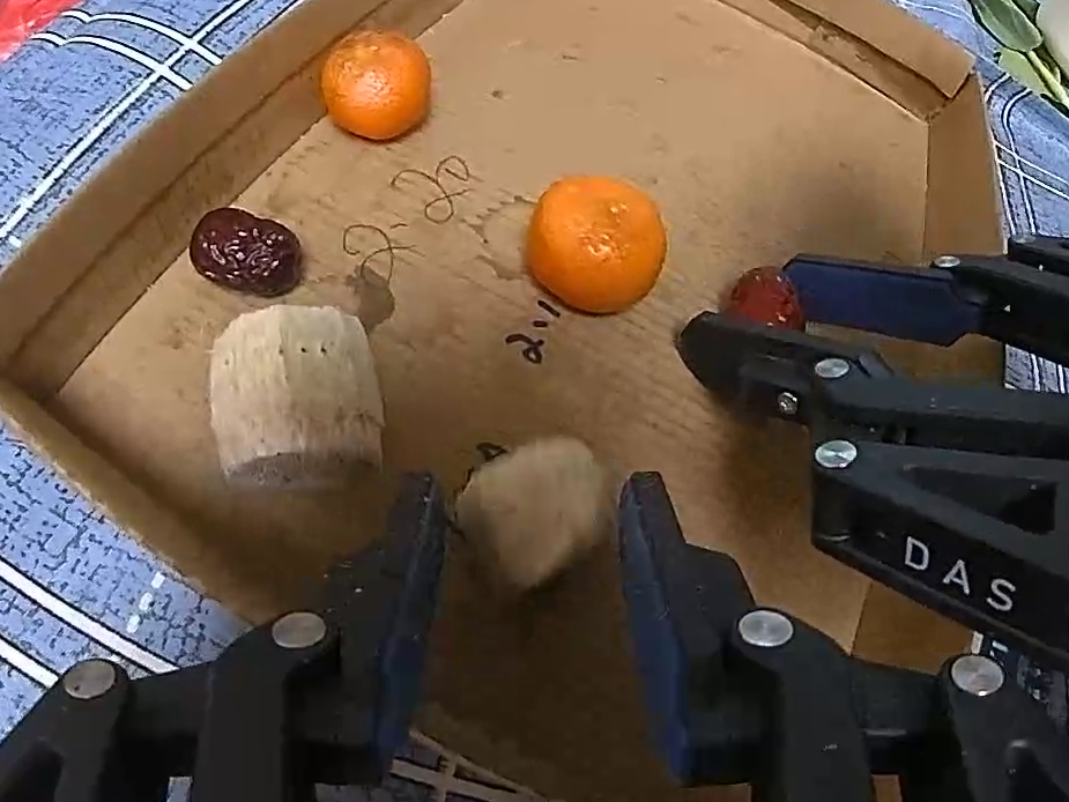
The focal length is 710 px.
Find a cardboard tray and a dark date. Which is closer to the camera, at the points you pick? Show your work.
Cardboard tray: at (596, 21), depth ≈ 25.7 cm
Dark date: at (244, 251), depth ≈ 15.2 cm
Compare the depths: 15.2 < 25.7
Closer to the camera: dark date
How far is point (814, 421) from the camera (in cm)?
12.2
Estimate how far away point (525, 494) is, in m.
0.119
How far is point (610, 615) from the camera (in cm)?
13.8
